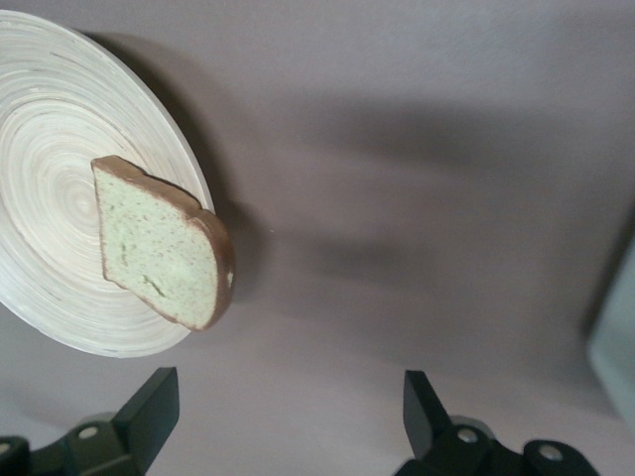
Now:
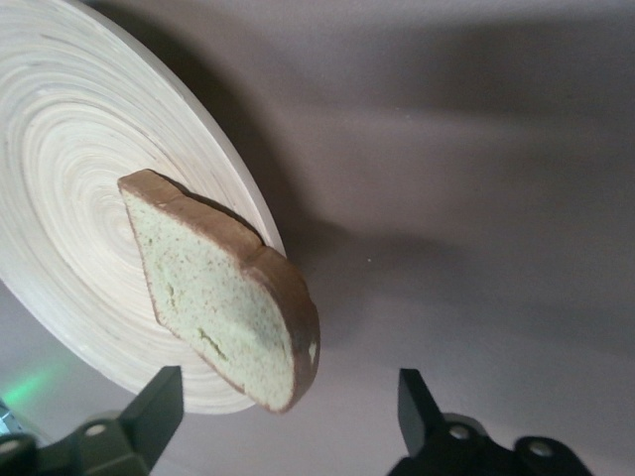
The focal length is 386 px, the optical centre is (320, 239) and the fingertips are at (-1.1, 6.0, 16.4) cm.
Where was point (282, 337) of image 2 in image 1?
[210, 266]
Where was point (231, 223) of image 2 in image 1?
[180, 193]
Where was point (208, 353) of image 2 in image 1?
[150, 294]
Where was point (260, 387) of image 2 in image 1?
[190, 311]
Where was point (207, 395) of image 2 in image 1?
[140, 340]
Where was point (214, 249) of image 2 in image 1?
[168, 207]
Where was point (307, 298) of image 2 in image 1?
[229, 242]
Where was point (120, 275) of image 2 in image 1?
[71, 242]
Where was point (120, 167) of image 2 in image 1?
[90, 152]
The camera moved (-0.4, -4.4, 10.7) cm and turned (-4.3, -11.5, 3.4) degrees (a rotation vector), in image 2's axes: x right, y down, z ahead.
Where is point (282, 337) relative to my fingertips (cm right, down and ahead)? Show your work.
In image 1: (210, 266)
Lens distortion: small
Corrected for the turn = (210, 266) rotated by (4.3, 11.5, -3.4) degrees = (291, 240)
Disparity in y = 240 − 337 = -97 px
Pixels from centre = 240 − 239 = 1 px
Depth = (focal length × move down − pixels from centre × move ahead) / disparity = (386 × (-4.4) − 1 × 10.7) / (-97) = (-1698.4 − 10.7) / (-97) = -1709.1 / (-97) = 17.6 cm
Right of the camera = (x − centre x) × depth / focal length = (282 − 320) × 17.6 / 386 = -1.7 cm
Down from the camera = (y − centre y) × depth / focal length = (337 − 239) × 17.6 / 386 = 4.5 cm
From the fingertips = (right, down, depth) − fingertips = (-1.7, 4.5, 17.6) − (-1.1, 6.0, 16.4) = (-0.6, -1.5, 1.2) cm
Between the fingers? maybe
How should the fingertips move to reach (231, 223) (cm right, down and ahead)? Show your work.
In image 1: (180, 193)
Lens distortion: small
Corrected for the turn = (180, 193) rotated by (4.3, 11.5, -3.4) degrees = (259, 172)
Disparity in y = 172 − 223 = -51 px
Pixels from centre = 172 − 239 = -67 px
Depth = (focal length × move down − pixels from centre × move ahead) / disparity = (386 × (-4.4) − (-67) × 10.7) / (-51) = (-1698.4 − (-716.9)) / (-51) = -981.5 / (-51) = 19.2 cm
Right of the camera = (x − centre x) × depth / focal length = (231 − 320) × 19.2 / 386 = -4.4 cm
Down from the camera = (y − centre y) × depth / focal length = (223 − 239) × 19.2 / 386 = -0.8 cm
From the fingertips = (right, down, depth) − fingertips = (-4.4, -0.8, 19.2) − (-1.1, 6.0, 16.4) = (-3.3, -6.8, 2.8) cm
Between the fingers? no
